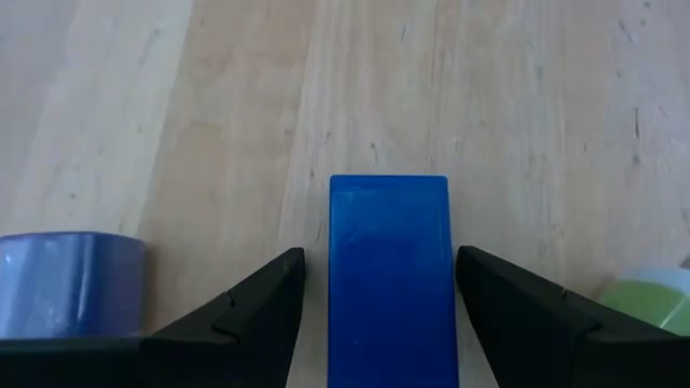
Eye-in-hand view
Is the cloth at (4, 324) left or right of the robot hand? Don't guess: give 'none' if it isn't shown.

none

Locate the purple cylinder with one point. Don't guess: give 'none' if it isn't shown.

(69, 282)

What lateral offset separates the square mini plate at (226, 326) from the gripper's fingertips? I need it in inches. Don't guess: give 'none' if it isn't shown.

none

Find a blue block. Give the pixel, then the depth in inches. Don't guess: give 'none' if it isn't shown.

(389, 274), 3 in

